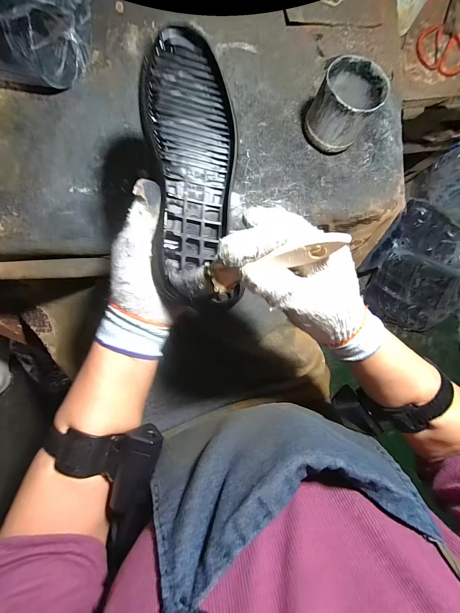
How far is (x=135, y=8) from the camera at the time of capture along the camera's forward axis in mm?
444

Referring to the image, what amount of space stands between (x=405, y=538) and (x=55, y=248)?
499mm

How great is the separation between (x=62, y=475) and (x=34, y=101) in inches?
20.94

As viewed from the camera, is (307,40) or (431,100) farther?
(431,100)

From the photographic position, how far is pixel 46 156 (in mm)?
409

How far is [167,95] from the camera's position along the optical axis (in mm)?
268

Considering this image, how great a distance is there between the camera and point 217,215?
28.5 cm

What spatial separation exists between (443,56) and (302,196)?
0.48 meters

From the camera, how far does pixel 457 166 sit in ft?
2.66

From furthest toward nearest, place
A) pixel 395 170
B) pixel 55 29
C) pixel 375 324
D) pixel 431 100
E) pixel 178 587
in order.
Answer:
pixel 431 100, pixel 395 170, pixel 55 29, pixel 375 324, pixel 178 587

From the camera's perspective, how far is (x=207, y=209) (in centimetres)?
27.8

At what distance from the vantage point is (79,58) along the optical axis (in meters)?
0.41

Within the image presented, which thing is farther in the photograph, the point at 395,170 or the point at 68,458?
the point at 395,170

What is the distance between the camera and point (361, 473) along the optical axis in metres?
0.18

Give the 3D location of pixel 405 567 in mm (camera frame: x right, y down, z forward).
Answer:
(104, 155, 156)

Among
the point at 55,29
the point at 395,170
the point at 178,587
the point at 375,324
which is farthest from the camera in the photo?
the point at 395,170

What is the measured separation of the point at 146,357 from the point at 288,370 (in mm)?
248

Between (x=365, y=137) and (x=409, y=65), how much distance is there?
0.25m

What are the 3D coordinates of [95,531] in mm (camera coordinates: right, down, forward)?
(-125, 209, 244)

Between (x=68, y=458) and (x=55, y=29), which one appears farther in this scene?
(x=55, y=29)

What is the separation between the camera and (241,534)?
0.546 feet

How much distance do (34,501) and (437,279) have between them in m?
1.11

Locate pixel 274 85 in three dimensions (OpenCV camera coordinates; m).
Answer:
(0.079, -0.388, 0.460)
